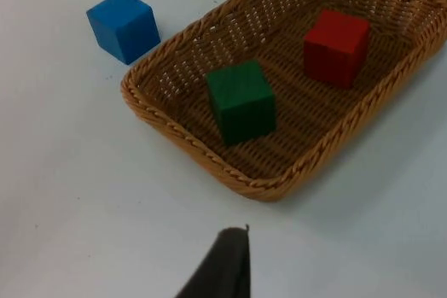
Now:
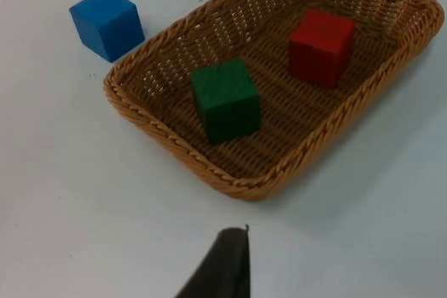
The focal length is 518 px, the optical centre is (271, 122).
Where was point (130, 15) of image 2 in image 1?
[146, 18]
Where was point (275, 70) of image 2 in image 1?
[289, 71]
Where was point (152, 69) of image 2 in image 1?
[168, 71]
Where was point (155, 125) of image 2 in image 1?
[172, 126]
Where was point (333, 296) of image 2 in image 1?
[351, 297]
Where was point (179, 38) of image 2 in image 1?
[194, 40]
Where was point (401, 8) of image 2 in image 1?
[416, 7]
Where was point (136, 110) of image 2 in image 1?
[153, 112]
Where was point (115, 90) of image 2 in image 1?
[132, 92]
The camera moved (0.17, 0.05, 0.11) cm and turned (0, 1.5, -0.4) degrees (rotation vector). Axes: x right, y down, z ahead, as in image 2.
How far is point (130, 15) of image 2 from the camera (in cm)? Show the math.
In image 1: (146, 18)
Lens distortion: small
Corrected for the turn = (146, 18) rotated by (0, -1.5, 0.4) degrees = (132, 16)
Shift in x = 132 - 130 = 2 px, too small to triangulate
Estimated depth ~ 54.6 cm
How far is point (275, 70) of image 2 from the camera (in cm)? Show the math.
In image 1: (289, 71)
Lens distortion: small
Corrected for the turn = (289, 71) rotated by (0, -1.5, 0.4) degrees = (276, 71)
Shift in x = 276 - 275 = 1 px, too small to triangulate
Estimated depth ~ 53.3 cm
